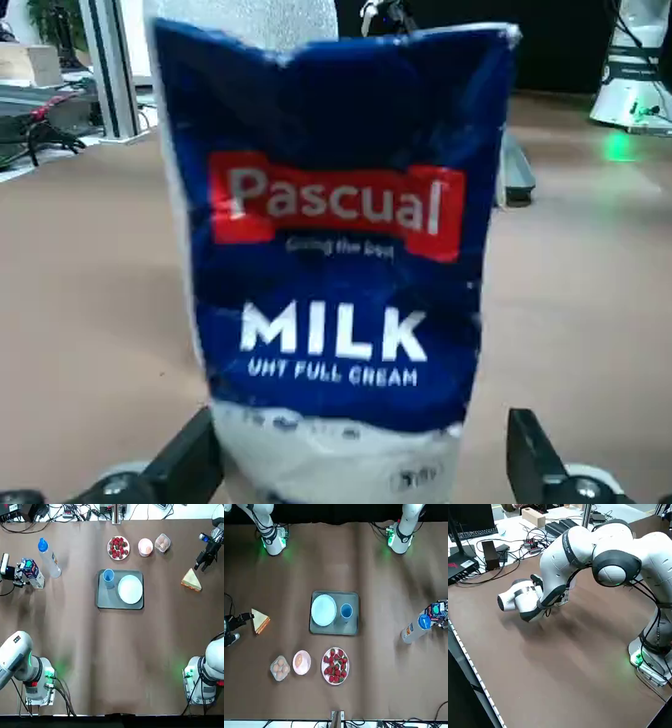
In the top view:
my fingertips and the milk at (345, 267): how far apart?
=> 7.1 cm
